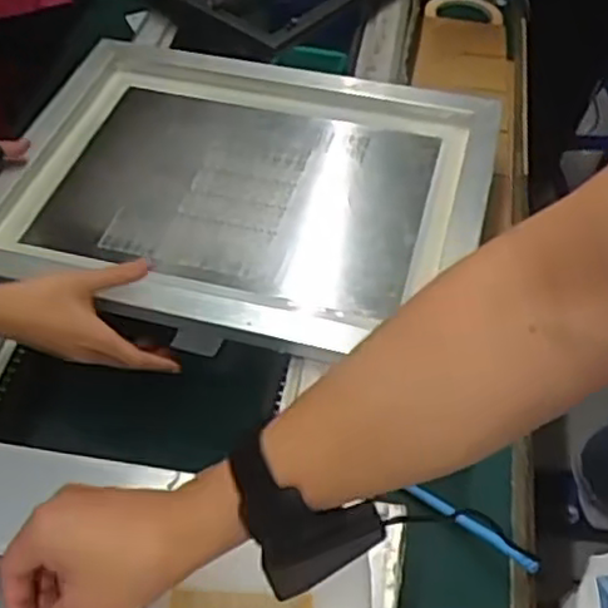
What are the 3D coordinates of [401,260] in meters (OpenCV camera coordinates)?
(0.089, -0.040, 0.732)

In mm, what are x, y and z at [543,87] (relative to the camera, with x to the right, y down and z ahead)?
(438, -397, 1470)

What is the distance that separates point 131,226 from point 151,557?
0.367m

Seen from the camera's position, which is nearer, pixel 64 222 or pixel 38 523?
pixel 38 523

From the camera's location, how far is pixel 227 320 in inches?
25.77

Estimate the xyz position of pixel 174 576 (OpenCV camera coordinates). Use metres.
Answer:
(-0.068, 0.143, 0.426)

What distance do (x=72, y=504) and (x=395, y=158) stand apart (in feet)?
1.635

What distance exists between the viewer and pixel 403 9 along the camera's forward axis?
97.4 centimetres

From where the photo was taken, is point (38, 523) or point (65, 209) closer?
point (38, 523)

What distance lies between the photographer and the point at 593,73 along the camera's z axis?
151.4cm

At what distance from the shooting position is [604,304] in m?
0.332

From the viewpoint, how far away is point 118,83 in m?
0.852

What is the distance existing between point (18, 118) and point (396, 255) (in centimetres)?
86.2

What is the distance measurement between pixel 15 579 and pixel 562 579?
3.557 feet

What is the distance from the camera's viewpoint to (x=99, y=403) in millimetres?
682

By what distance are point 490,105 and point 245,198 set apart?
0.287m

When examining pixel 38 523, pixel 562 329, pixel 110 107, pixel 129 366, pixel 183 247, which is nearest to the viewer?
pixel 562 329

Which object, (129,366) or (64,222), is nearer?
(129,366)

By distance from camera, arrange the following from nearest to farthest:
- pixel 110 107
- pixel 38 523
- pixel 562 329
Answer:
pixel 562 329
pixel 38 523
pixel 110 107

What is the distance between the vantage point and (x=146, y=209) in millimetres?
736

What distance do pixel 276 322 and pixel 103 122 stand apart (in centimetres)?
32.2

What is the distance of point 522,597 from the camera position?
587mm

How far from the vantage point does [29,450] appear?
572 mm
